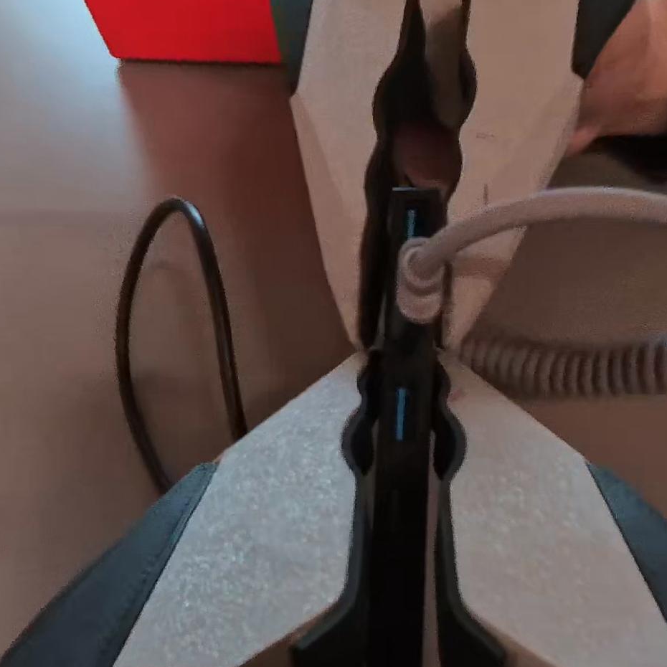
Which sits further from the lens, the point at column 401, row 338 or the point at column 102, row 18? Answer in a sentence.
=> The point at column 102, row 18 is the farther one.
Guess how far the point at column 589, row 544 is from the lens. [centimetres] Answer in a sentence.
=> The depth is 7 centimetres.
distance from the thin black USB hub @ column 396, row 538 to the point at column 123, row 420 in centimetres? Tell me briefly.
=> About 13 centimetres, straight-line.
